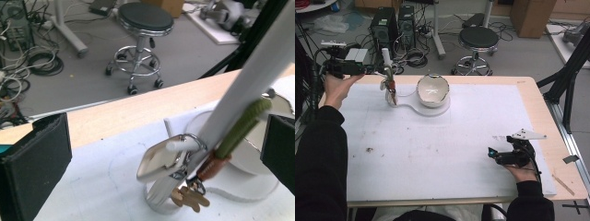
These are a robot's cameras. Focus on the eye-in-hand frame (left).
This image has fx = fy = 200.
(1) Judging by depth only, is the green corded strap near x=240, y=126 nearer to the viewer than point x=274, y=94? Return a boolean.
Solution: true
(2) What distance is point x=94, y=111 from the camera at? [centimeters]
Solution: 37.3 cm
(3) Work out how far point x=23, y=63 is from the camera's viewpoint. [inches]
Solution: 49.8 in
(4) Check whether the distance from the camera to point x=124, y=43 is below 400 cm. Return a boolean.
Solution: true
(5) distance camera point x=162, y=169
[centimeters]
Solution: 18.4 cm
